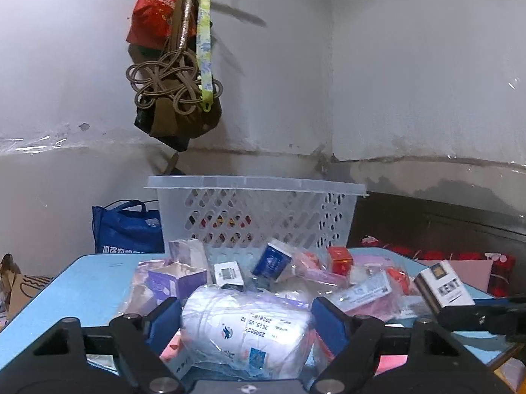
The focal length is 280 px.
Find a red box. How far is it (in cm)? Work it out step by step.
Location: (339, 259)
Edges: (329, 262), (353, 260)
Size in the image = √((353 − 329)² + (262 − 260)²) = 24 px
Actual size ≈ 2.6 cm
Distance = focal length × actual size ÷ size in the image = 280 × 2.6 ÷ 24 = 30.3 cm
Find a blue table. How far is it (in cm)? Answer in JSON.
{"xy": [88, 284], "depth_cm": 31.9}
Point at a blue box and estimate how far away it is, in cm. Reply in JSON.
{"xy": [273, 261], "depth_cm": 25.5}
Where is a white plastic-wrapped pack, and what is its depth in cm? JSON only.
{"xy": [246, 338], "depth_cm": 12.1}
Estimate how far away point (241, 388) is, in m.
0.06
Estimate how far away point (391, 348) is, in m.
0.09
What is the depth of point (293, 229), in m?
0.34
